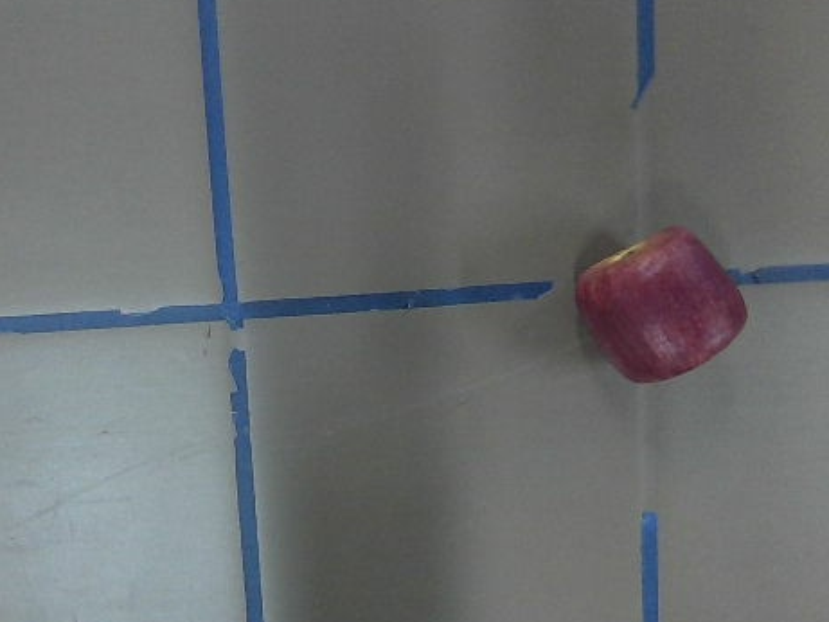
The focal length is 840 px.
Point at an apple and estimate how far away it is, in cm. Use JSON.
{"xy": [662, 308], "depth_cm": 43.2}
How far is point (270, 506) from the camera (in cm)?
49.1
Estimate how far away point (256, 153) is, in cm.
45.7
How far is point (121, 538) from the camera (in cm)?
49.1
